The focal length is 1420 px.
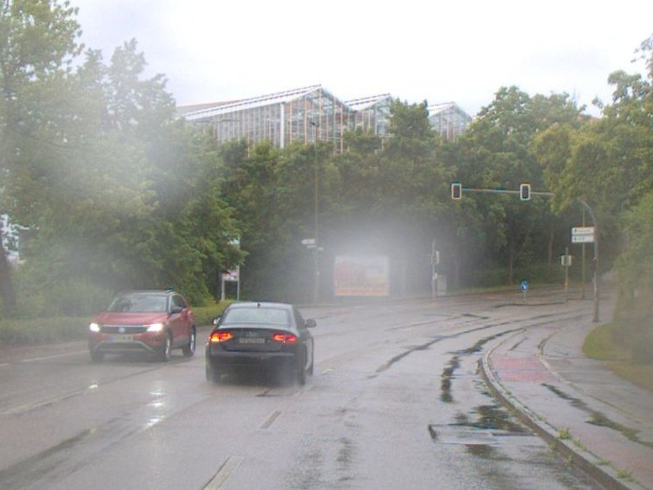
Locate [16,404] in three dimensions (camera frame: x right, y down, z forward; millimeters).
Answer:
(-4109, 2023, 18916)

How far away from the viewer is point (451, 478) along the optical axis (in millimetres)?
12316

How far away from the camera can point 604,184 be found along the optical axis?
22247 mm

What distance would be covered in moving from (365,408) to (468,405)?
180cm

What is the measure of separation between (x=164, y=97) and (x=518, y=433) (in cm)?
3683

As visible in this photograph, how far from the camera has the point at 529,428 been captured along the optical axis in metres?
16.8

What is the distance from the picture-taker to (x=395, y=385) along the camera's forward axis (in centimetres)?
2528

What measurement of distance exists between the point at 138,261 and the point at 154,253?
83.3 inches

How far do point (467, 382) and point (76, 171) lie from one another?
15.1 metres

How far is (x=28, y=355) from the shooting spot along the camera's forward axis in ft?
108

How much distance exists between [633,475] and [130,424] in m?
6.80

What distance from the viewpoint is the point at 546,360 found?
3253 cm

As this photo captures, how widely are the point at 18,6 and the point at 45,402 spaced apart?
18.9 metres

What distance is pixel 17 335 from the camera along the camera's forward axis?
36.1 metres

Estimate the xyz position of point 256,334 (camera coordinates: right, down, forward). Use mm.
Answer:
(-1186, 1452, 24230)

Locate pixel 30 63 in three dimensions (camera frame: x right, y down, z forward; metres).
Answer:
(-7.51, -4.40, 36.64)

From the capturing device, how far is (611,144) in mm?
21103

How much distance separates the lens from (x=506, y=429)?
17035 mm
